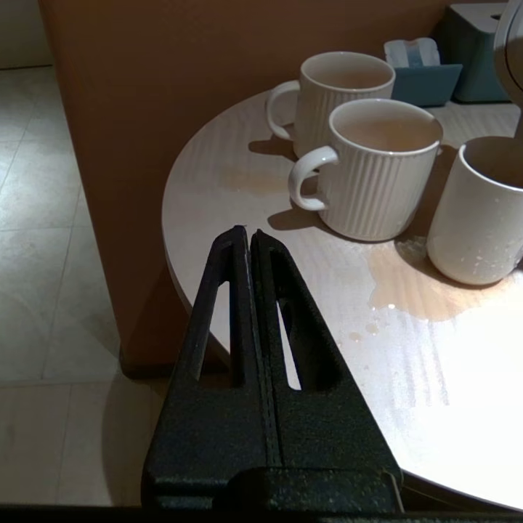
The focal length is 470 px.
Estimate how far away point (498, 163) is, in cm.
37.6
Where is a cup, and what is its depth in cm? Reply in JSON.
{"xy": [375, 160], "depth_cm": 37.6}
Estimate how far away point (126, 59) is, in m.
0.667
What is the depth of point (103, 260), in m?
0.952
